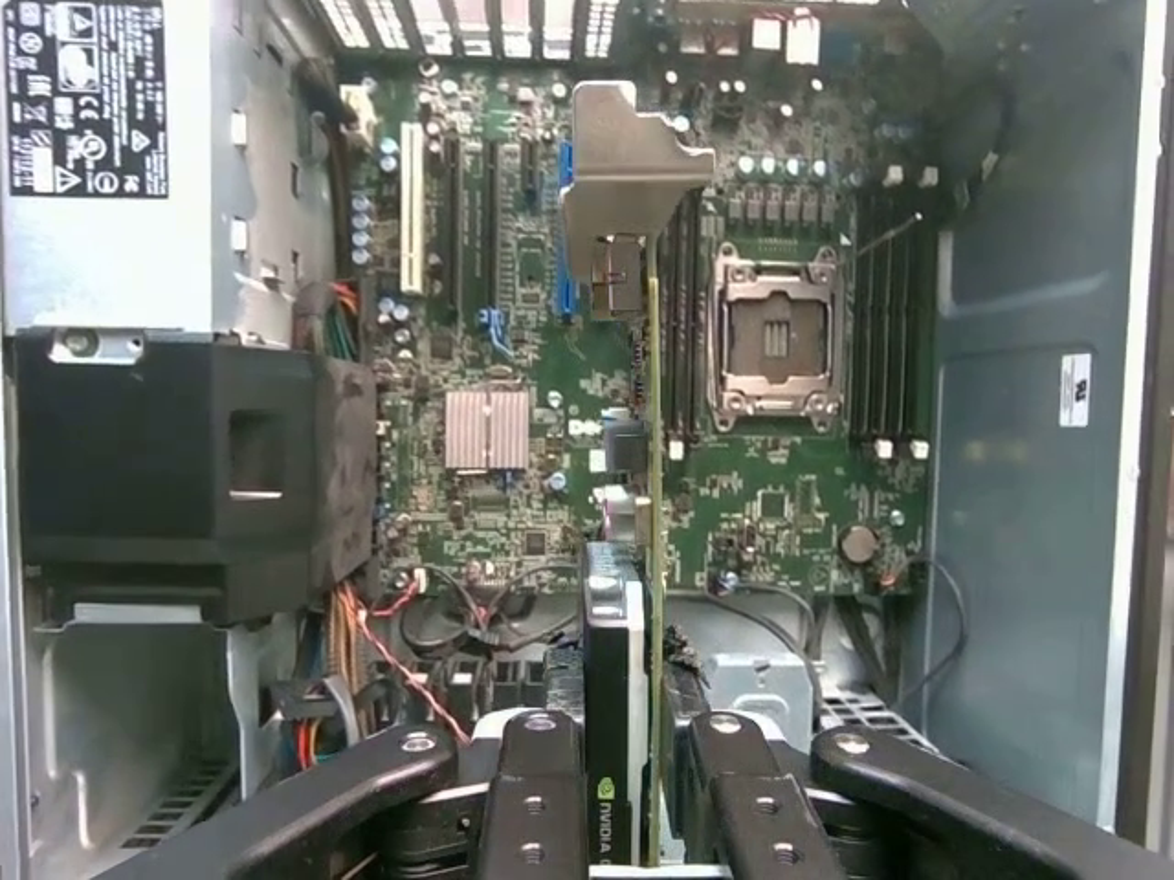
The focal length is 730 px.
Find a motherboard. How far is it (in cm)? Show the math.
Pixel: (797, 266)
Edges: (377, 335), (932, 305)
Apparent size = sqrt((932 - 377)^2 + (335 - 305)^2) = 556 px
Actual size ≈ 30.4 cm
Distance from the camera = focal length * actual size / apparent size = 730 * 30.4 / 556 = 39.9 cm
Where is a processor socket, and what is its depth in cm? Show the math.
Pixel: (776, 312)
Edges: (775, 263), (775, 417)
Apparent size = 417 - 263 = 154 px
Actual size ≈ 8.3 cm
Distance from the camera = focal length * actual size / apparent size = 730 * 8.3 / 154 = 39.3 cm
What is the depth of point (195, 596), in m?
0.251
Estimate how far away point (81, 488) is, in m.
0.239
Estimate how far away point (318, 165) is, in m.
0.350
